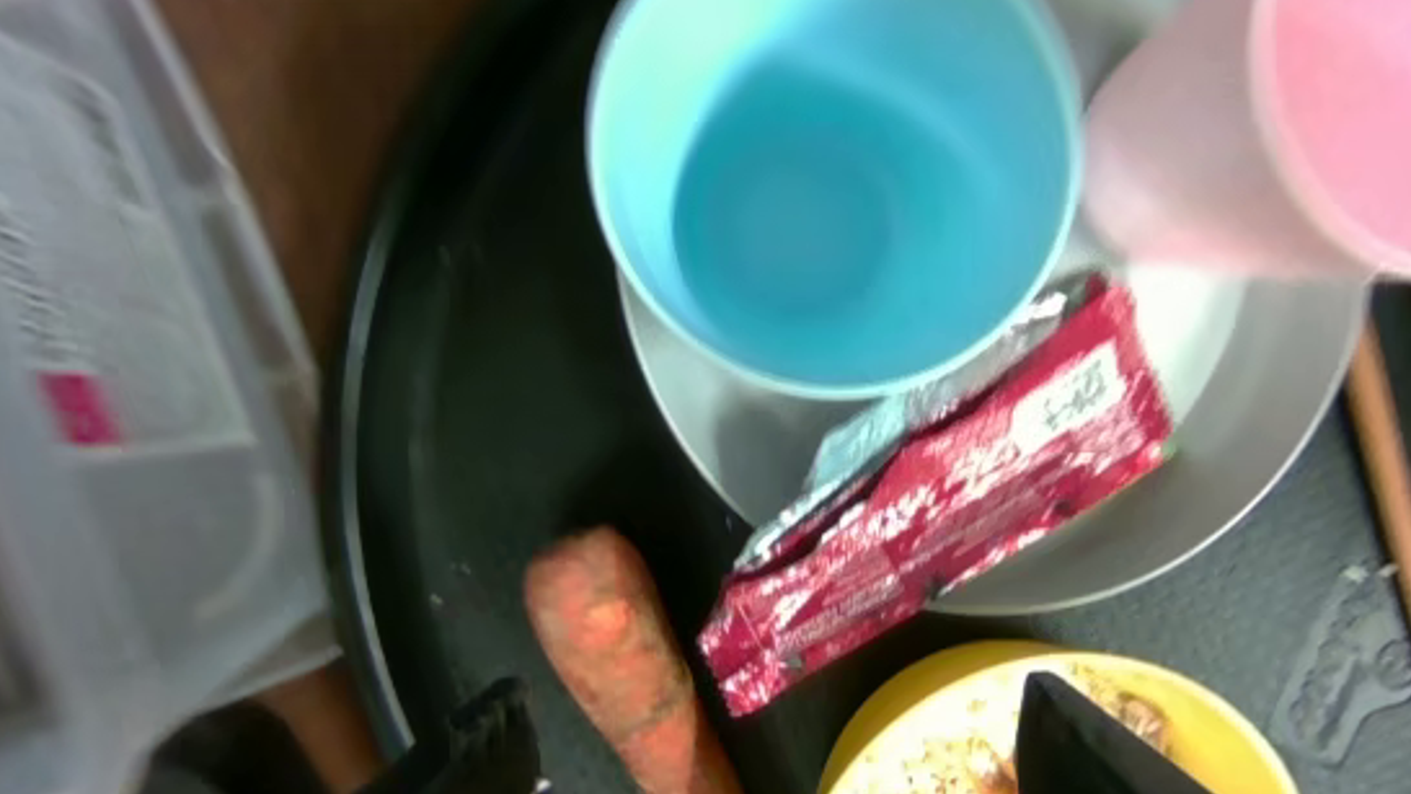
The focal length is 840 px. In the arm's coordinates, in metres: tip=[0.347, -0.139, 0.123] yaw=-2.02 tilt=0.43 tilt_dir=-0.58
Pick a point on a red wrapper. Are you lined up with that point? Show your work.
Red wrapper: at (892, 565)
Where the gripper would land: (753, 560)
Gap right in the image ≈ 0.032 m
Gap up in the image ≈ -0.001 m
Image right, in the arm's axes = (cos(yaw), sin(yaw)) = (cos(-2.02), sin(-2.02)) = (-0.434, -0.901)
Image up, in the arm's axes = (-sin(yaw), cos(yaw)) = (0.901, -0.434)
Move = gap right · image right + gap up · image up = 0.032 · (-0.434, -0.901) + (-0.001) · (0.901, -0.434) = (-0.015, -0.028) m
Target = tip + move = (0.347, -0.139) + (-0.015, -0.028) = (0.332, -0.167) m
Distance to move = √((-0.015)² + (-0.028)²) = 0.032 m
Lined up (within 0.02 m)? 0.032 ≥ 0.02, so no
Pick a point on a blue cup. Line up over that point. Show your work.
Blue cup: at (836, 122)
Where the gripper would land: (753, 560)
Gap right in the image ≈ 0.019 m
Gap up in the image ≈ 0.103 m
Image right, in the arm's axes = (cos(yaw), sin(yaw)) = (cos(-2.02), sin(-2.02)) = (-0.434, -0.901)
Image up, in the arm's axes = (-sin(yaw), cos(yaw)) = (0.901, -0.434)
Move = gap right · image right + gap up · image up = 0.019 · (-0.434, -0.901) + 0.103 · (0.901, -0.434) = (0.085, -0.062) m
Target = tip + move = (0.347, -0.139) + (0.085, -0.062) = (0.432, -0.201) m
Distance to move = √(0.085² + (-0.062)²) = 0.105 m
Lined up already (within 0.02 m)? 0.105 ≥ 0.02, so no
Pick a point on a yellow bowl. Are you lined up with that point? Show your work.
Yellow bowl: at (1226, 756)
Where the gripper would land: (753, 560)
Gap right in the image ≈ 0.112 m
Gap up in the image ≈ -0.047 m
Image right, in the arm's axes = (cos(yaw), sin(yaw)) = (cos(-2.02), sin(-2.02)) = (-0.434, -0.901)
Image up, in the arm's axes = (-sin(yaw), cos(yaw)) = (0.901, -0.434)
Move = gap right · image right + gap up · image up = 0.112 · (-0.434, -0.901) + (-0.047) · (0.901, -0.434) = (-0.091, -0.081) m
Target = tip + move = (0.347, -0.139) + (-0.091, -0.081) = (0.256, -0.220) m
Distance to move = √((-0.091)² + (-0.081)²) = 0.122 m
Lined up (within 0.02 m)? 0.122 ≥ 0.02, so no
